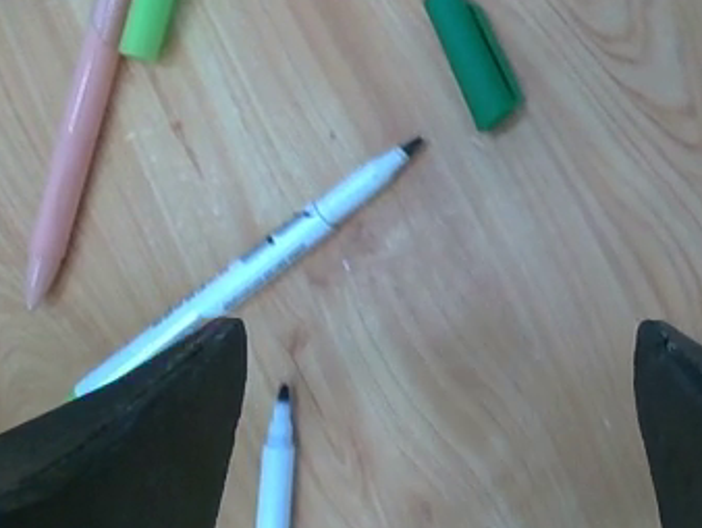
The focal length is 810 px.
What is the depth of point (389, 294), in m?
0.229
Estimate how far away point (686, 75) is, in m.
0.215
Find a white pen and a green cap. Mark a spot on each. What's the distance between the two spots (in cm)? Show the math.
White pen: pixel (318, 219), depth: about 22.7 cm
Green cap: pixel (480, 67), depth: about 21.8 cm
Gap across the image: about 6.1 cm
Depth gap = 22.7 - 21.8 = 0.9 cm
Distance = sqrt(gap across the image^2 + depth gap^2) = sqrt(6.1^2 + 0.9^2) = 6.2 cm
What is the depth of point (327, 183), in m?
0.236
